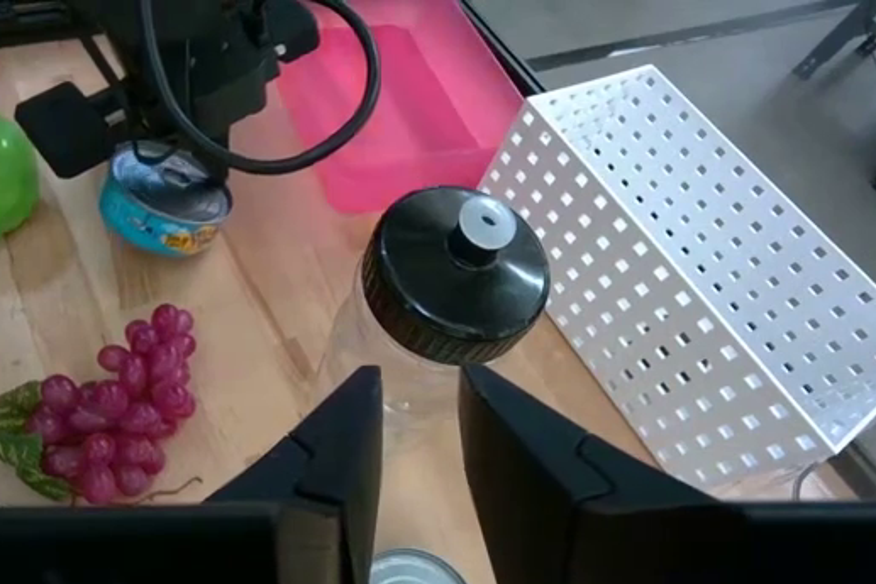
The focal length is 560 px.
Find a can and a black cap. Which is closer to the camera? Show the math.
Can: at (165, 202), depth ~ 34.9 cm
Black cap: at (453, 278), depth ~ 18.6 cm
Compare the depths: 18.6 < 34.9
Answer: black cap
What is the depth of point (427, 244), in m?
0.190
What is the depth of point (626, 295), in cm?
37.1
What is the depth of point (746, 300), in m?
0.442
